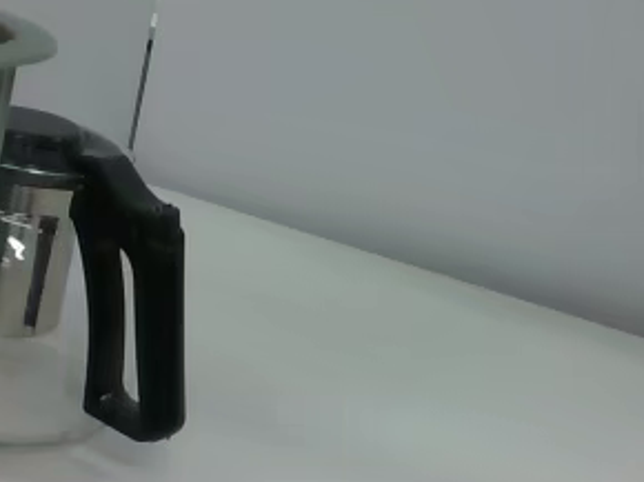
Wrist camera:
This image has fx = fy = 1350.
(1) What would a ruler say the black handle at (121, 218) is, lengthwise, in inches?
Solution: 4.3 in
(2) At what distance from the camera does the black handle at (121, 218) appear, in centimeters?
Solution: 49.6 cm
